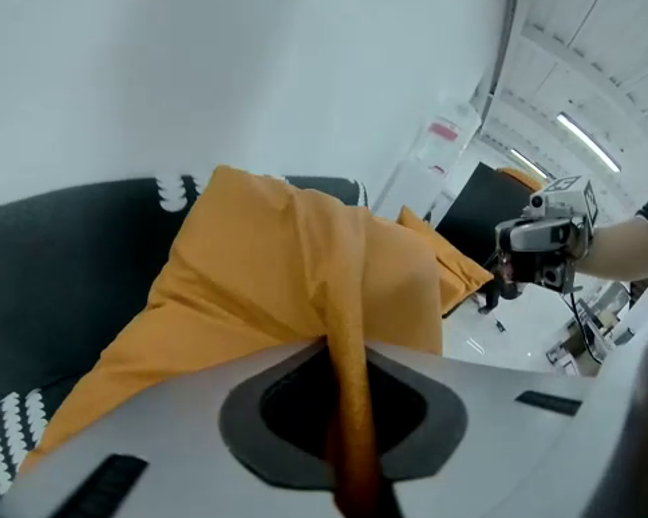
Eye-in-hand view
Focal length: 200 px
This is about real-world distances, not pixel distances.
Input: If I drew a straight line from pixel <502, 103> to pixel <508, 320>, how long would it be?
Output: 111.8 inches
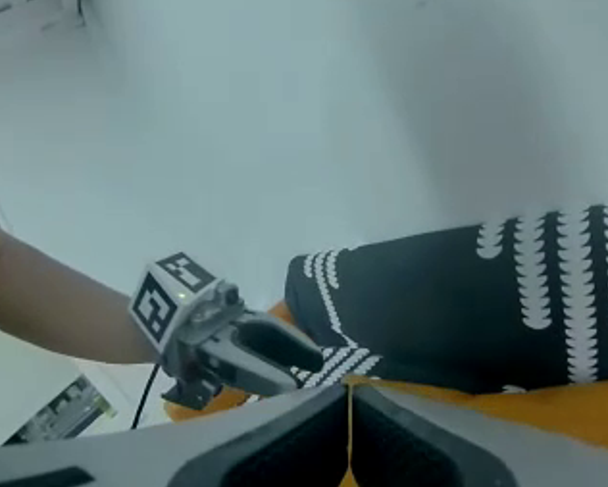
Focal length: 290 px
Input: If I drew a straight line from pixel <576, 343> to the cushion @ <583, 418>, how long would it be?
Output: 4.0 inches
